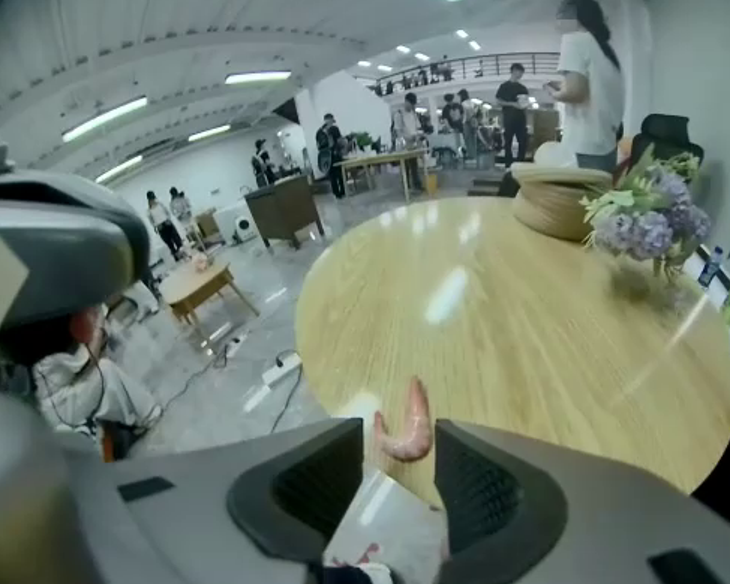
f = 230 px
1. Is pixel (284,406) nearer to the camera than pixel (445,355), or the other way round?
Pixel (445,355)
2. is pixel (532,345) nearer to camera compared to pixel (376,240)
Yep
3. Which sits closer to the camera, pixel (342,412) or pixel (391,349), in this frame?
Pixel (342,412)
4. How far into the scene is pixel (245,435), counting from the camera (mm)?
837 mm
